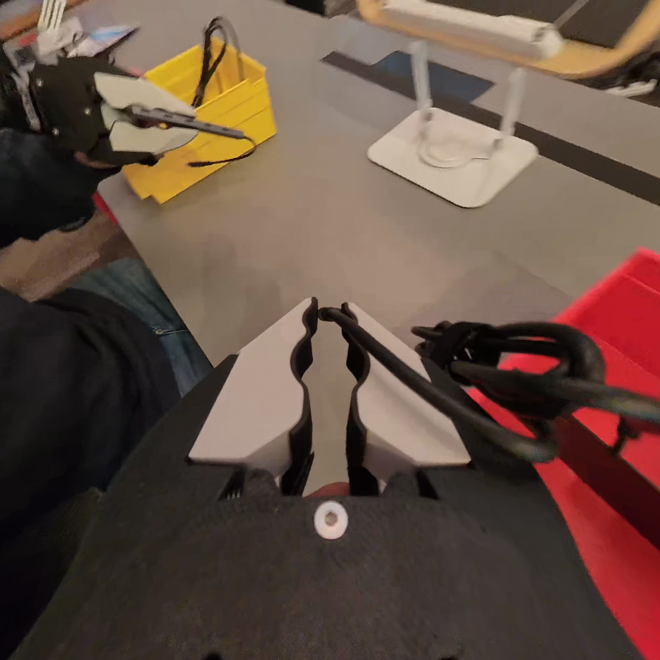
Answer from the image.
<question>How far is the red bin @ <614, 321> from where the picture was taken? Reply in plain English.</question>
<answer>In camera coordinates, the red bin @ <614, 321> has a depth of 27.6 cm.</answer>
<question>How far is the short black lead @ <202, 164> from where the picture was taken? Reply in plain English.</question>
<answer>In camera coordinates, the short black lead @ <202, 164> has a depth of 50.5 cm.</answer>
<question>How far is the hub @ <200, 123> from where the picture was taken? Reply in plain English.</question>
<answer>In camera coordinates, the hub @ <200, 123> has a depth of 31.6 cm.</answer>
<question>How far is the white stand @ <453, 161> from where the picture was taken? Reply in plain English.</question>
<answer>In camera coordinates, the white stand @ <453, 161> has a depth of 43.6 cm.</answer>
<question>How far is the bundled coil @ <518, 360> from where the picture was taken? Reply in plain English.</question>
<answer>In camera coordinates, the bundled coil @ <518, 360> has a depth of 25.0 cm.</answer>
